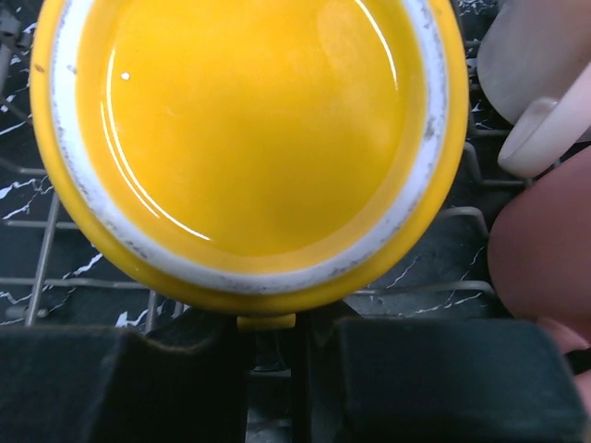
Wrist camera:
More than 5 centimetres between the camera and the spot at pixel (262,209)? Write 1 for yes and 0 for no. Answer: 1
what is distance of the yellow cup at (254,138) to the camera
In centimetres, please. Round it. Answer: ~8 centimetres
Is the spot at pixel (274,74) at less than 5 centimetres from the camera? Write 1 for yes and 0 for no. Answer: 0
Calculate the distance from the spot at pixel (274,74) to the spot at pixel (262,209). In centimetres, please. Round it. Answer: ~3 centimetres
